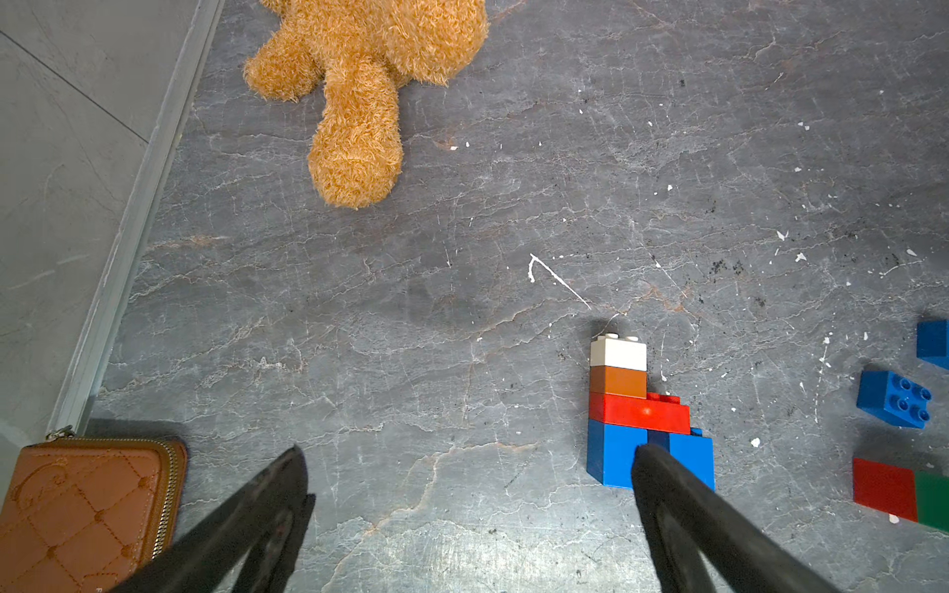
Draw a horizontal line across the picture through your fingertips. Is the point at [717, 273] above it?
yes
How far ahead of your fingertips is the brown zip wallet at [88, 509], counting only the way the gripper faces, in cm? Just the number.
7.0
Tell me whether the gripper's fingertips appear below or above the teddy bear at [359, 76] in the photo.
below
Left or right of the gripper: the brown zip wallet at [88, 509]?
left
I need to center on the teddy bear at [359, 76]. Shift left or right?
left
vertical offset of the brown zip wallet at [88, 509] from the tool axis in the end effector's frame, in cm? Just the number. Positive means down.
13.5
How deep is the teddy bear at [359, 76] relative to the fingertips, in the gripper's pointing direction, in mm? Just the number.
253
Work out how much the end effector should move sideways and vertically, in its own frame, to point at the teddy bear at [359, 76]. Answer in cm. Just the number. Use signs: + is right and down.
[-9.3, -10.7]
